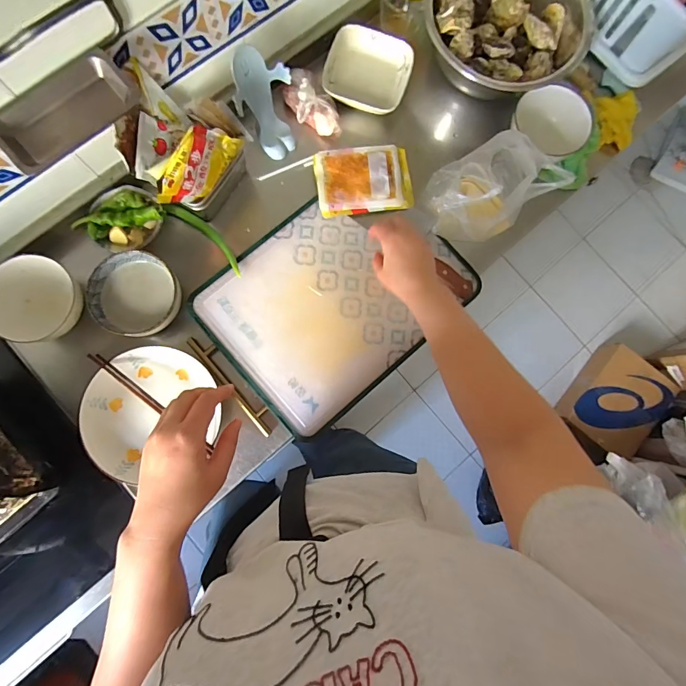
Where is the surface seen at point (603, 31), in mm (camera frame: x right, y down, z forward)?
(456, -546, 686)

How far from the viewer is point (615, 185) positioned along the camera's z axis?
165.4cm

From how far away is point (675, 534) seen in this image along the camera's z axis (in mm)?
838

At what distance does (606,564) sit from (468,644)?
9.3cm

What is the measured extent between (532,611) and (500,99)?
32.02 inches

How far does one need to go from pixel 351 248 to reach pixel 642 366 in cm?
128.2

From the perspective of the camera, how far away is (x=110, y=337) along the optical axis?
0.69 m

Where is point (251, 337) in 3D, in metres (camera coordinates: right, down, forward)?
(-0.144, -0.009, 0.620)

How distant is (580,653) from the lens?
0.18 m

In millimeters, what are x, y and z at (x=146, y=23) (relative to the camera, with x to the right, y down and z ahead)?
(-239, -389, 476)

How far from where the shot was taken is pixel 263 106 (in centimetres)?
62.7

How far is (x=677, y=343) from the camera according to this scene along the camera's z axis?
4.704 feet

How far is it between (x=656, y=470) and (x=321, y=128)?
1.35 meters

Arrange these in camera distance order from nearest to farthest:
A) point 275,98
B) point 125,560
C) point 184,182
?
point 125,560, point 184,182, point 275,98

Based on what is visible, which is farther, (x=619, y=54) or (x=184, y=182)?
(x=619, y=54)

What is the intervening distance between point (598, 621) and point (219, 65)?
2.441 ft

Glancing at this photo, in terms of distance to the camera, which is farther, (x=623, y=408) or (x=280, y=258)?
(x=623, y=408)

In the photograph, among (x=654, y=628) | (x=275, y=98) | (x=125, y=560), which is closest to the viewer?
(x=654, y=628)

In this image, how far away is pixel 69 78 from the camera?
45.7 centimetres

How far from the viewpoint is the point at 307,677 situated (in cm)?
21.3

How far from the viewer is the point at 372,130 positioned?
729mm

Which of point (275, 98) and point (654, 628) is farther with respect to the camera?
point (275, 98)

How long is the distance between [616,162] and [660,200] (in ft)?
0.88
